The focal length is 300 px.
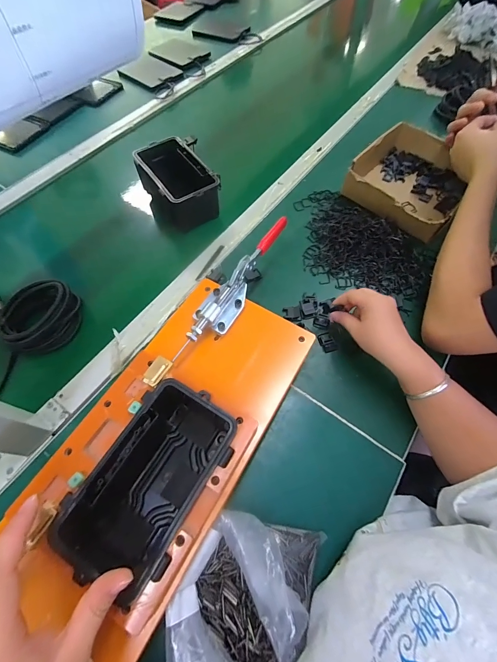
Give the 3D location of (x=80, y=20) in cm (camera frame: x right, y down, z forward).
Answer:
(-12.9, -23.8, 22.3)

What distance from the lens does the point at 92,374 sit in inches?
17.61

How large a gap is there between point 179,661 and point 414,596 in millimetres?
216

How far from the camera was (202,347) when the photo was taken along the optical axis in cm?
38.4

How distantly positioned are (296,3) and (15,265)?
1.56 m

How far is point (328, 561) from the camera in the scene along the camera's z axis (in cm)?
34.7

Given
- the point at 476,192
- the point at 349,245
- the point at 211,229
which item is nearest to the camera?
the point at 476,192

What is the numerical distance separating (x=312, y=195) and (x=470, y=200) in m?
0.28

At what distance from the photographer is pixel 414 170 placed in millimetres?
629

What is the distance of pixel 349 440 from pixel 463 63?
0.96 meters

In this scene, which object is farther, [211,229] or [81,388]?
[211,229]

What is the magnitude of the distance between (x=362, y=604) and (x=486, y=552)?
0.356 feet

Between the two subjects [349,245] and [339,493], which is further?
[349,245]

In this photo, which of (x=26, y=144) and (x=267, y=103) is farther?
(x=267, y=103)

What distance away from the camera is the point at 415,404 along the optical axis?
0.40 metres

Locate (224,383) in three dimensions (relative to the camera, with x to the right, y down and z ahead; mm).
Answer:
(-29, 64, 371)

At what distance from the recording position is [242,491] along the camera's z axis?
1.208ft

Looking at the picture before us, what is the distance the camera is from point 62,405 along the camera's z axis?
42.4 centimetres

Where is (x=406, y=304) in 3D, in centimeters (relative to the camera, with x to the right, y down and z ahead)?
(26.2, -4.4, 49.7)

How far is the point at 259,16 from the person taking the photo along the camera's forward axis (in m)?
1.27

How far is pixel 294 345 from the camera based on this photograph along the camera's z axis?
1.271ft

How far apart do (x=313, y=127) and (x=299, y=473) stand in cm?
152.6

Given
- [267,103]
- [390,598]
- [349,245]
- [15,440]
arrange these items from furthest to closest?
[267,103], [349,245], [15,440], [390,598]
